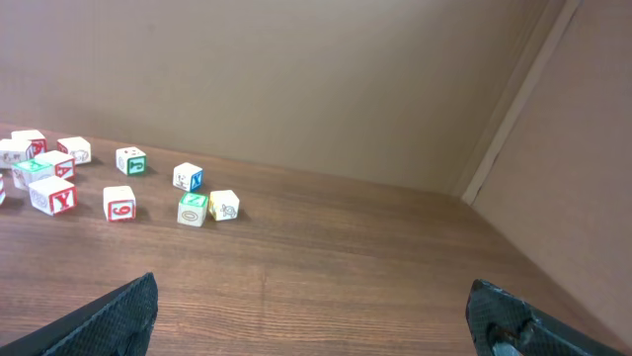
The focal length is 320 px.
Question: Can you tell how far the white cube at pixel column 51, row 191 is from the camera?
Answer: 35.5 centimeters

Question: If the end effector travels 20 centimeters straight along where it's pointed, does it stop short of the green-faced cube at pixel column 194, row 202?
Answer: Yep

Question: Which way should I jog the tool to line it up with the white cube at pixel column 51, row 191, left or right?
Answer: Left

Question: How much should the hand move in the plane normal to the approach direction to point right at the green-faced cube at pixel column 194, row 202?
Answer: Left 15.2 centimeters, then down 12.5 centimeters

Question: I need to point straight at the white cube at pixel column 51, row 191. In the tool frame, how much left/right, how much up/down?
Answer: Left 29.4 centimeters, then down 9.1 centimeters

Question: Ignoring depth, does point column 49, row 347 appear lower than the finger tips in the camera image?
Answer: Yep

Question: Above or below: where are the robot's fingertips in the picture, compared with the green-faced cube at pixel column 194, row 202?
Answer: Below

